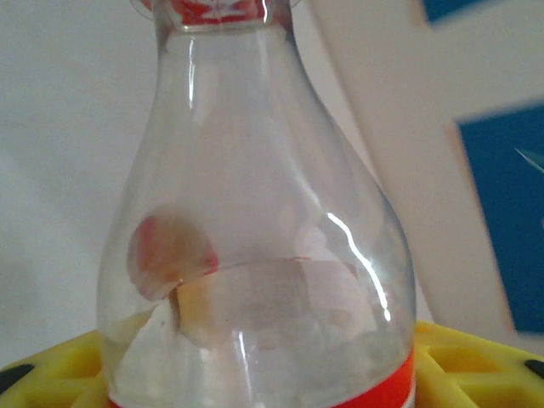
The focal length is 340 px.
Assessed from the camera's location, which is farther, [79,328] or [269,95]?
[269,95]

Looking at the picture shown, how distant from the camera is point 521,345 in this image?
586 millimetres

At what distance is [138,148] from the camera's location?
0.24 metres

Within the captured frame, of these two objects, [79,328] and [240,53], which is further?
[240,53]

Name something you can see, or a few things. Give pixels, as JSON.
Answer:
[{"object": "clear bottle", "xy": [255, 212]}]

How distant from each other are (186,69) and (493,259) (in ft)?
1.72

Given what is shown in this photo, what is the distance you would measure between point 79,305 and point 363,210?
37.5 centimetres

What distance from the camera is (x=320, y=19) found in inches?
17.65

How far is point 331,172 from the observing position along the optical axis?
430mm

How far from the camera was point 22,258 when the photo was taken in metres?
0.19

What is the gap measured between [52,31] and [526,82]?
460 mm

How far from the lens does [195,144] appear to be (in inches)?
11.38

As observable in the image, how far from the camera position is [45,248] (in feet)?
0.64

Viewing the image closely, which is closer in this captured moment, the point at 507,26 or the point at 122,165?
the point at 122,165

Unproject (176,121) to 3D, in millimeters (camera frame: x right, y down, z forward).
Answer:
(-80, -69, 278)

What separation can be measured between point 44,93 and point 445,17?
1.341 ft

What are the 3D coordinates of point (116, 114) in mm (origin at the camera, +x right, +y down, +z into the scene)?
(-110, -63, 235)

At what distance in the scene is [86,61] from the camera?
0.734ft
